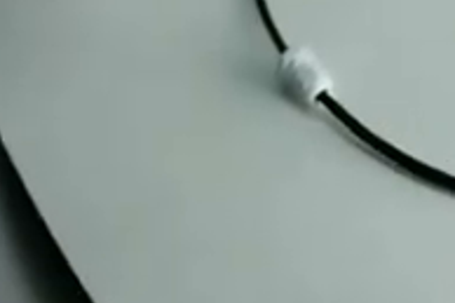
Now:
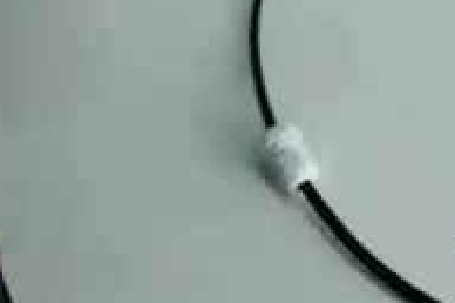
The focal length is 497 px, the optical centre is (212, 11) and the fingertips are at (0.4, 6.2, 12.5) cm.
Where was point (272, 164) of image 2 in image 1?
[291, 82]
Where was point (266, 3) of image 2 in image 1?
out of view
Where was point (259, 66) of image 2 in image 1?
[266, 4]
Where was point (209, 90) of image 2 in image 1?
[223, 31]
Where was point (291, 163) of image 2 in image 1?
[308, 77]
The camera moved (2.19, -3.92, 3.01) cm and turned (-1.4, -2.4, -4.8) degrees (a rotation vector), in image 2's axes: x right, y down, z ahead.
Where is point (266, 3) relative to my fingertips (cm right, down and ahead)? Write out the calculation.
Same point in image 1: out of view, so can't triangulate
Depth ≈ 33.7 cm
Right of the camera = (x − centre x) × depth ÷ focal length = (266 − 212) × 33.7 ÷ 497 = 3.7 cm
Down from the camera = (y − centre y) × depth ÷ focal length = (3 − 11) × 33.7 ÷ 497 = -0.5 cm
From the fingertips = (right, down, depth) − fingertips = (3.7, -0.5, 33.7) − (0.4, 6.2, 12.5) = (3.3, -6.7, 21.2) cm
If I closed now, would that point be between the fingertips? no
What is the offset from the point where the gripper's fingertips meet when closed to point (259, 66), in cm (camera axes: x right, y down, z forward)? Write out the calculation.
Same point in image 1: (266, 4)
Lens distortion: small
Without the rotation = (266, 4) rotated by (1.4, 2.4, 4.8) degrees = (288, -3)
Shift in y = -3 − 66 = -69 px
Pixels from centre = -3 − 11 = -14 px
Depth = (focal length × move down − pixels from centre × move ahead) ÷ shift = (497 × (-3.92) − (-14) × 3.01) ÷ (-69) = (-1948.24 − (-42.14)) ÷ (-69) = -1906.1 ÷ (-69) = 27.6 cm
Right of the camera = (x − centre x) × depth ÷ focal length = (259 − 212) × 27.6 ÷ 497 = 2.6 cm
Down from the camera = (y − centre y) × depth ÷ focal length = (66 − 11) × 27.6 ÷ 497 = 3.1 cm
From the fingertips = (right, down, depth) − fingertips = (2.6, 3.1, 27.6) − (0.4, 6.2, 12.5) = (2.2, -3.1, 15.1) cm
If I closed now, would that point be between the fingertips? no
